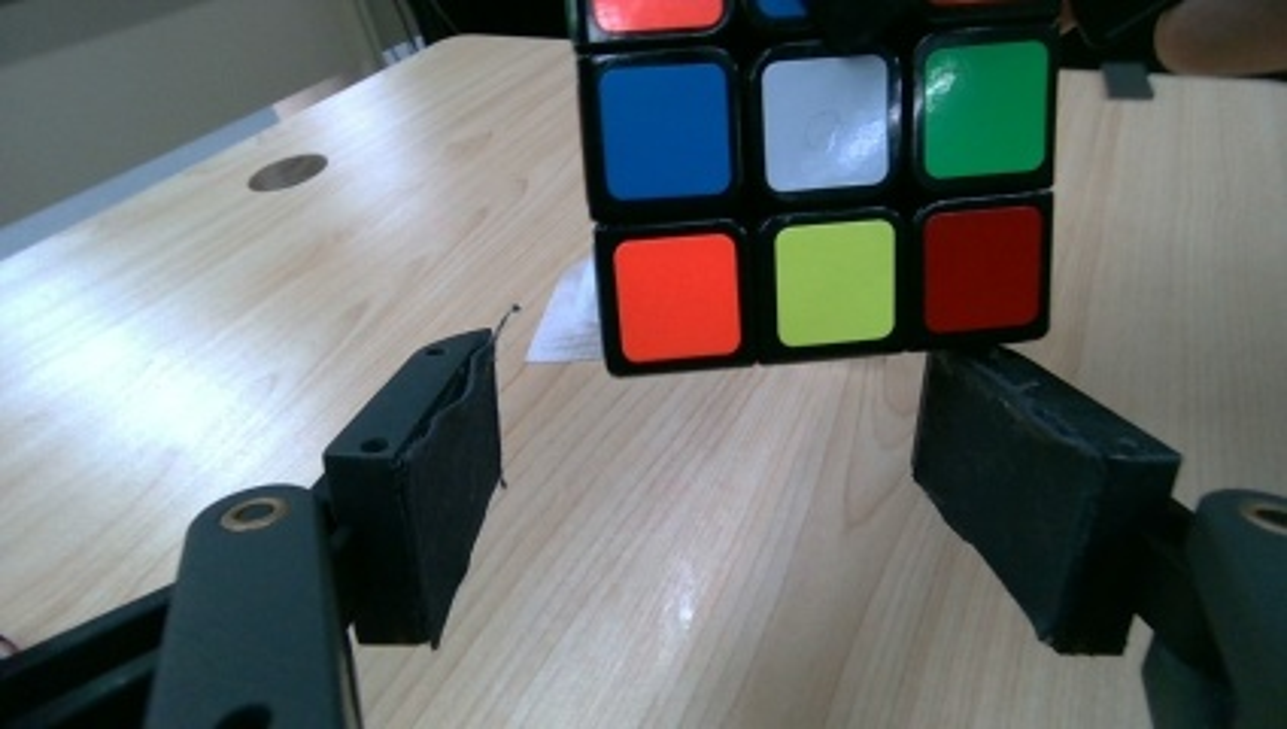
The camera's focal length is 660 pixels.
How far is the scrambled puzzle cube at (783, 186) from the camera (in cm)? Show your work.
Real span ≈ 5.5 cm
Opposite edges: (587, 186), (1048, 186)
Apparent span = 1048 - 587 = 461 px
Depth = focal length · real span / apparent span = 660 · 5.5 / 461 = 7.9 cm
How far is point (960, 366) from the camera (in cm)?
8.7
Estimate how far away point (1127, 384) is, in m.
0.21
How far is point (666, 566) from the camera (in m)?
0.18
